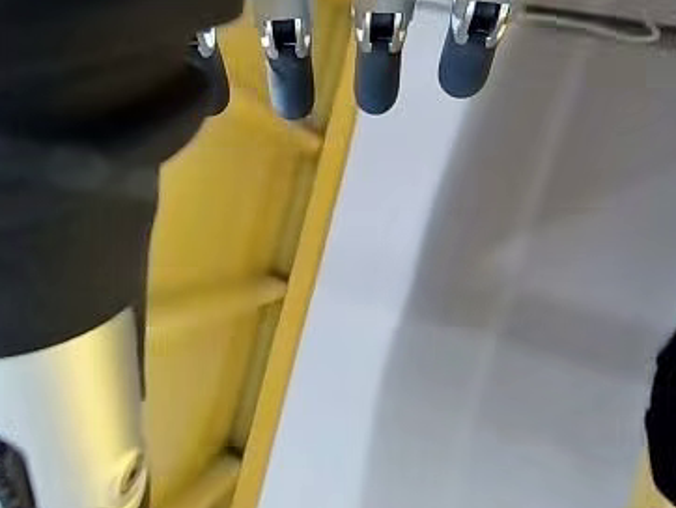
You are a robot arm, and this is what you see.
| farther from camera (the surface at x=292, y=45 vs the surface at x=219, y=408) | The surface at x=219, y=408. |
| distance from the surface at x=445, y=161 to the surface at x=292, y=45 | 59.6 cm. |
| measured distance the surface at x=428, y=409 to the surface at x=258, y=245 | 36.3 cm. |
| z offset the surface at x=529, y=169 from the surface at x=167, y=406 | 24.4 cm. |
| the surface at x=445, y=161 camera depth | 73.8 cm. |
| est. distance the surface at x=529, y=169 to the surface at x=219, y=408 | 44.6 cm. |
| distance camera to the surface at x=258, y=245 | 51.6 cm. |
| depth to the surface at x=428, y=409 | 75.6 cm. |
